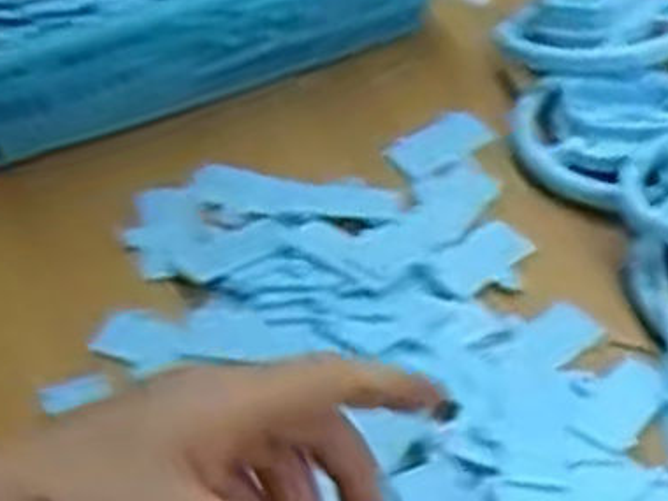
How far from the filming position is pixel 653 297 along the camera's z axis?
59.8 cm

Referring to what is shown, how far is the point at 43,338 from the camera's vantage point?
0.65m

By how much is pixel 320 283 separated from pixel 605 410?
0.430 ft

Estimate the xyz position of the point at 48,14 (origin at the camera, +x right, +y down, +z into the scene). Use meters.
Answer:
(-0.125, -0.104, 0.640)

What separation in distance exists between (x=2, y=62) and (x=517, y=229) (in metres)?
0.23

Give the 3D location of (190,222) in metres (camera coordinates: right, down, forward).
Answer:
(-0.062, -0.012, 0.618)

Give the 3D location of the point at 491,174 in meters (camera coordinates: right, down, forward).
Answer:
(0.074, -0.036, 0.651)

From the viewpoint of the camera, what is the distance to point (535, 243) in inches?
24.41

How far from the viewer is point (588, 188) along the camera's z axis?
0.64 m

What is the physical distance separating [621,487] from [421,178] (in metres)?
0.19

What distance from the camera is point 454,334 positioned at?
0.57m

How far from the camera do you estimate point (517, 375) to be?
0.56m

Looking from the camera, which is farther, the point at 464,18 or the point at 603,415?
the point at 464,18

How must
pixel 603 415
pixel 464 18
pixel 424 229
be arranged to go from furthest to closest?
pixel 464 18
pixel 424 229
pixel 603 415

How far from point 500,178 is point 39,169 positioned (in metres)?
0.21

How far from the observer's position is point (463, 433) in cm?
53.0

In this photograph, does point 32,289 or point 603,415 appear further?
point 32,289

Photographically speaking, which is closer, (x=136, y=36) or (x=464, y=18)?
(x=136, y=36)

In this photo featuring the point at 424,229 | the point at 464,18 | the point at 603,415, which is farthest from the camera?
the point at 464,18

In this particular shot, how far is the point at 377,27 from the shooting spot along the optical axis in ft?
2.29

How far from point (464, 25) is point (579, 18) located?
0.203ft

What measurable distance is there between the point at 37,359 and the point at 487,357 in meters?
0.21

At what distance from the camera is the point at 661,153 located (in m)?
0.63
